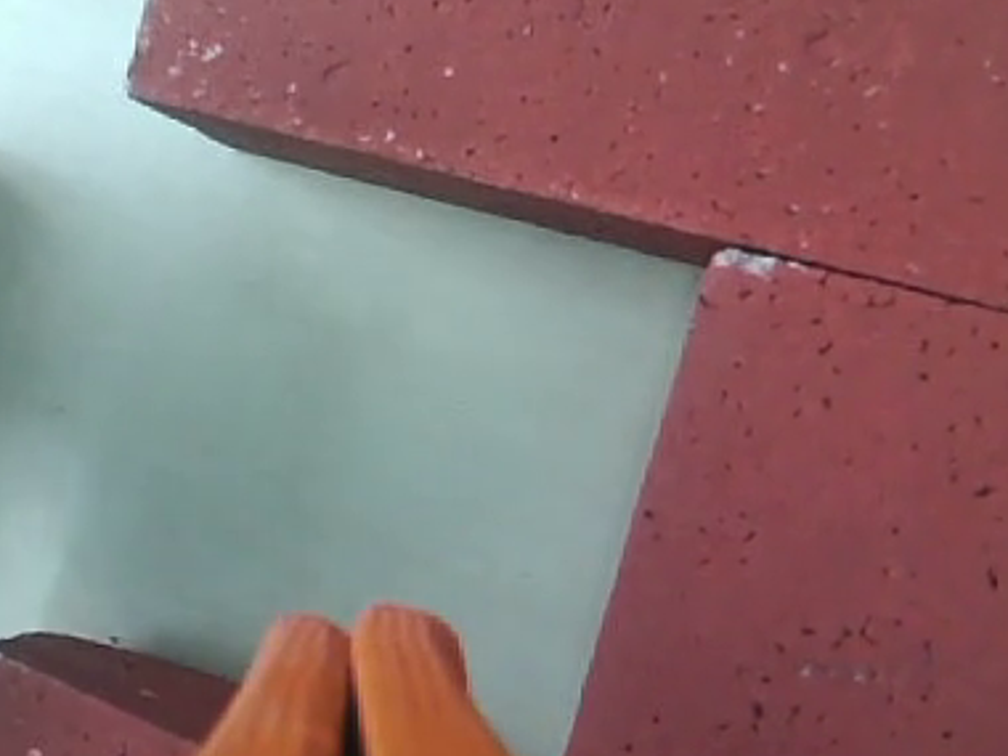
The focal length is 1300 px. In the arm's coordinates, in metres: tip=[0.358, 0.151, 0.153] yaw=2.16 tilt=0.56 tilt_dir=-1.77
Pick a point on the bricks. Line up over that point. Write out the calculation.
Bricks: pixel (897, 22)
Spot straight below the gripper: (616, 572)
Error right in the image ~ 0.044 m
Error up in the image ~ 0.093 m
Image right, in the arm's axes = (cos(yaw), sin(yaw)) = (cos(2.16), sin(2.16)) = (-0.556, 0.831)
Image up, in the arm's axes = (-sin(yaw), cos(yaw)) = (-0.831, -0.556)
Move = error right * image right + error up * image up = 0.044 * (-0.556, 0.831) + 0.093 * (-0.831, -0.556) = (-0.102, -0.015) m
New position = tip + move = (0.358, 0.151) + (-0.102, -0.015) = (0.256, 0.136) m
Length of the move = sqrt((-0.102)**2 + (-0.015)**2) = 0.103 m
Lined up before the move (within 0.02 m)? 0.103 >= 0.02, so no
